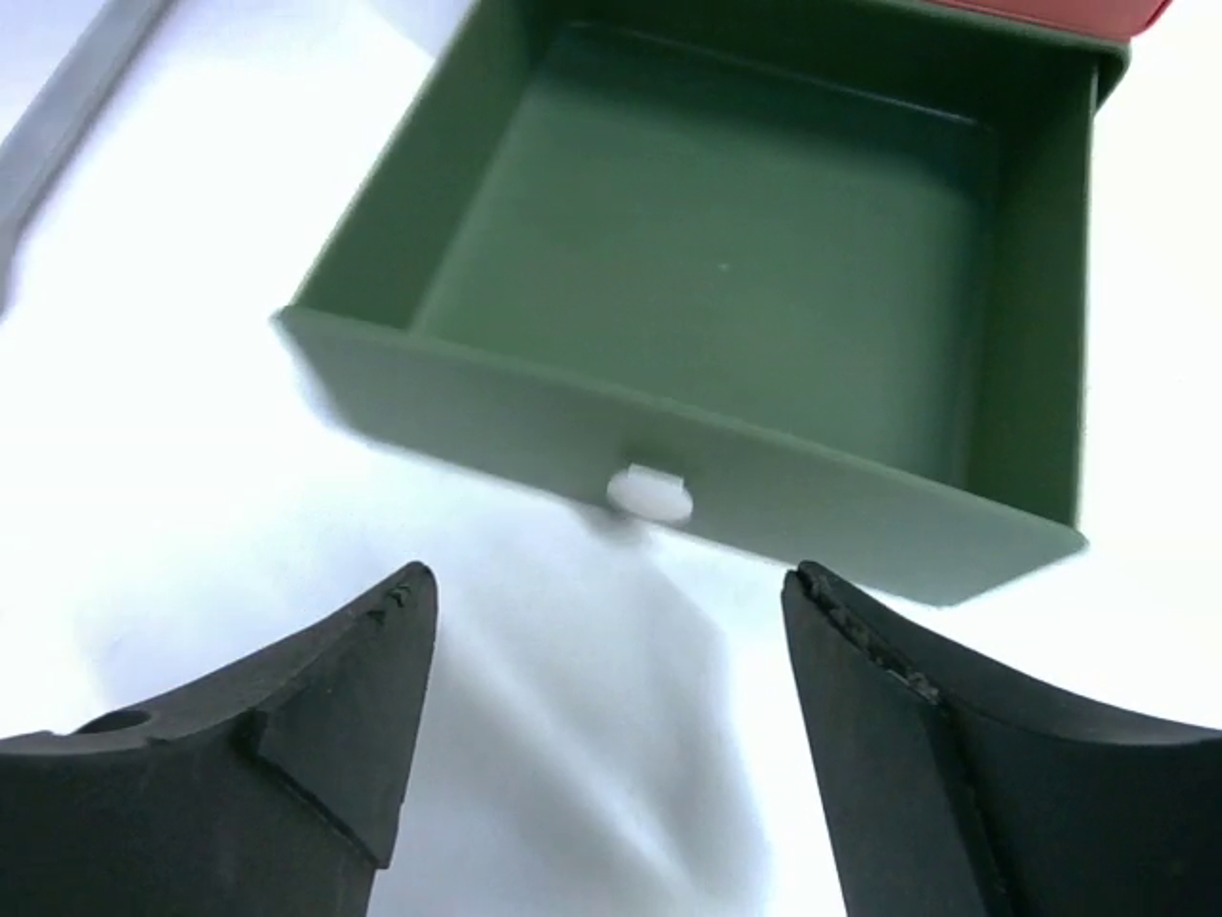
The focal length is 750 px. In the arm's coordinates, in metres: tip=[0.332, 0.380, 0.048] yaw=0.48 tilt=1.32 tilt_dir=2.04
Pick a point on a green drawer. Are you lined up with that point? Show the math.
Green drawer: at (726, 249)
Going straight down, the gripper lands at: (602, 652)
Error right in the image ≈ 0.043 m
Error up in the image ≈ 0.137 m
Image right, in the arm's axes = (cos(yaw), sin(yaw)) = (cos(0.48), sin(0.48)) = (0.887, 0.462)
Image up, in the arm's axes = (-sin(yaw), cos(yaw)) = (-0.462, 0.887)
Move = error right * image right + error up * image up = 0.043 * (0.887, 0.462) + 0.137 * (-0.462, 0.887) = (-0.025, 0.141) m
Target = tip + move = (0.332, 0.380) + (-0.025, 0.141) = (0.307, 0.521) m
Distance to move = sqrt((-0.025)^2 + 0.141^2) = 0.143 m
Lined up (within 0.02 m)? 0.143 >= 0.02, so no
